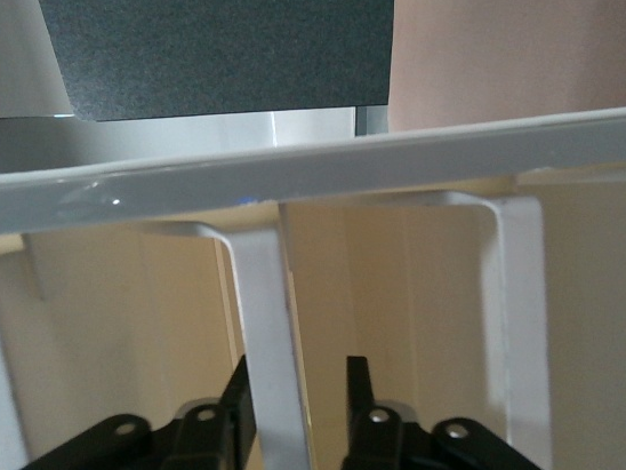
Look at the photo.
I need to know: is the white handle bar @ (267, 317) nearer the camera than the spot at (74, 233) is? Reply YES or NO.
YES.
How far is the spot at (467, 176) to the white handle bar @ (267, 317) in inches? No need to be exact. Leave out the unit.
2
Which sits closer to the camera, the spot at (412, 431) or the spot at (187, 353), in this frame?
spot at (412, 431)
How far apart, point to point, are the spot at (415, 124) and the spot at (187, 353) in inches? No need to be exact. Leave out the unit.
14
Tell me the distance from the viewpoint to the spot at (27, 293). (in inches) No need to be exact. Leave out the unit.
5
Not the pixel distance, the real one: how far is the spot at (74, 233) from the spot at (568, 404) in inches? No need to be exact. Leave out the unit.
8
